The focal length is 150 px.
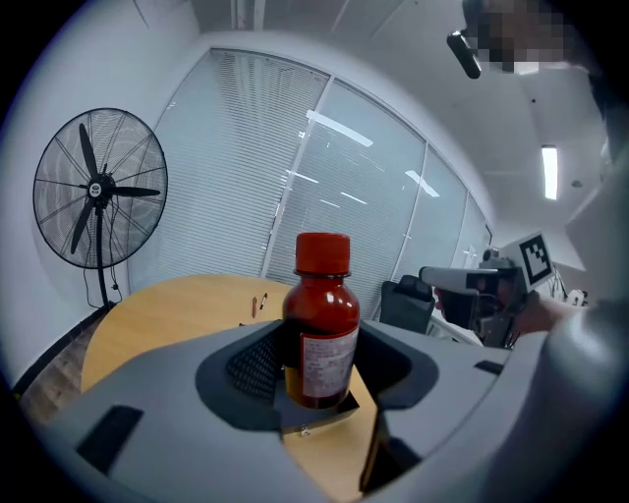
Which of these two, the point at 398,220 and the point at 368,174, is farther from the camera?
the point at 398,220

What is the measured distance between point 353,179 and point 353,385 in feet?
3.712

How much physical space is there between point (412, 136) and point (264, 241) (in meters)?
1.616

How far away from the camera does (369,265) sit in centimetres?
117.6

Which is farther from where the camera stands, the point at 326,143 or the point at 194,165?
the point at 326,143

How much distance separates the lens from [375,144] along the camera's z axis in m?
0.982

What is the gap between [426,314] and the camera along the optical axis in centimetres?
103.5

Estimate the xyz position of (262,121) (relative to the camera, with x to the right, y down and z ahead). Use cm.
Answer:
(-34.7, -83.8, 75.0)

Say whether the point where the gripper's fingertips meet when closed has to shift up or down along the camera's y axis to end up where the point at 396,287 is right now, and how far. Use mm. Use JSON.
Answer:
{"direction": "down", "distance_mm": 264}

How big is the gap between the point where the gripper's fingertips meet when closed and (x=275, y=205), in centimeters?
89.3

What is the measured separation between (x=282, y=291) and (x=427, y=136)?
6.498 feet

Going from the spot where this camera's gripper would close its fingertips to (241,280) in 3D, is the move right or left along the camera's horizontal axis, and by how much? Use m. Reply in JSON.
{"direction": "left", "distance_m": 0.424}

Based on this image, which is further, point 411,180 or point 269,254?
point 411,180

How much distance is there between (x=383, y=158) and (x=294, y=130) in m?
0.719

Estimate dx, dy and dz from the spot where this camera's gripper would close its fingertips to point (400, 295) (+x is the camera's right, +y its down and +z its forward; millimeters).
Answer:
(715, 336, 1036)

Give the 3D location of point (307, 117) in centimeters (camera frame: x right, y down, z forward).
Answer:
(-6.3, -91.6, 81.7)

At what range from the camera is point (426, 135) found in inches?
42.84

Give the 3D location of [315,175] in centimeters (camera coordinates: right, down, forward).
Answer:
(-0.2, -50.1, 92.8)

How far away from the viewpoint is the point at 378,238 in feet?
3.769

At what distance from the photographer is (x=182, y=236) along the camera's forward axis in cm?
75.4

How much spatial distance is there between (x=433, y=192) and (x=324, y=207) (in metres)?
1.216

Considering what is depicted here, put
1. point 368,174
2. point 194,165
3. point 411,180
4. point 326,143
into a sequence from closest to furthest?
point 194,165, point 326,143, point 368,174, point 411,180

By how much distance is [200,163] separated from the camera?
701 mm

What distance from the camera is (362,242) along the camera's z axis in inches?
43.93

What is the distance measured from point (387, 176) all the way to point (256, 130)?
1.023m

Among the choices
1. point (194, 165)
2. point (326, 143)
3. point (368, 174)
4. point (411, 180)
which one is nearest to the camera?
point (194, 165)

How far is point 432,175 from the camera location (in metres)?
1.194
